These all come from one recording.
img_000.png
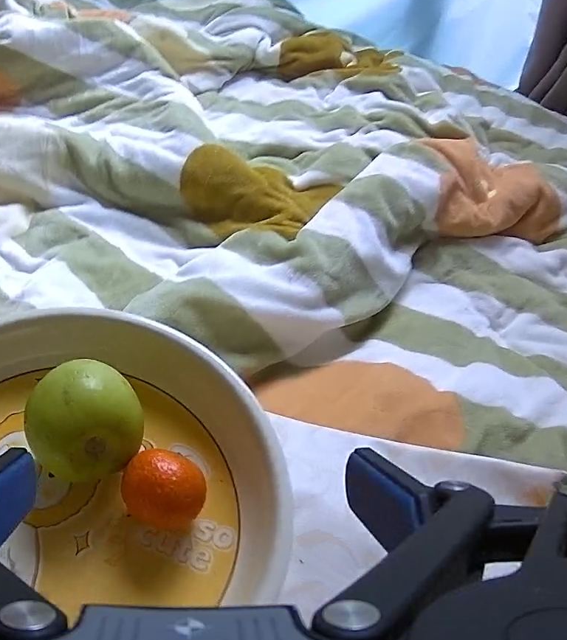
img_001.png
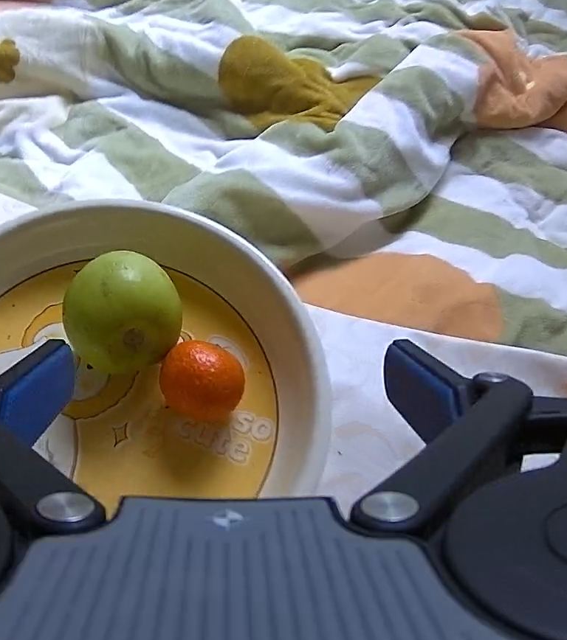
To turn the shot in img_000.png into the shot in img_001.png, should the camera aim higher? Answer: no
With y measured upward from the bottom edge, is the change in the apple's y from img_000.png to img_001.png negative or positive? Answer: positive
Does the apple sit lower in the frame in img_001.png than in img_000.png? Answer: no
